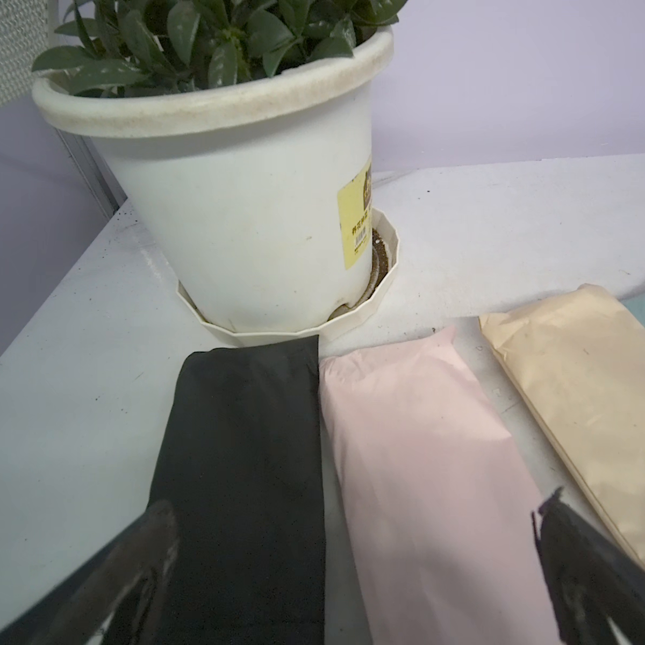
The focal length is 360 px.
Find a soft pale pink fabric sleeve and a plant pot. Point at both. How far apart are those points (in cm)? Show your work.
Soft pale pink fabric sleeve: pixel (442, 495), depth ≈ 15.4 cm
Plant pot: pixel (241, 164), depth ≈ 14.2 cm
Difference across the image ≈ 15.1 cm
Depth difference = 15.4 − 14.2 = 1.2 cm
Total distance = √(difference across the image² + depth difference²) = √(15.1² + 1.2²) = 15.1 cm
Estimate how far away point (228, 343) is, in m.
0.240
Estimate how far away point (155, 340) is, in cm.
25.0
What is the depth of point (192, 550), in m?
0.139
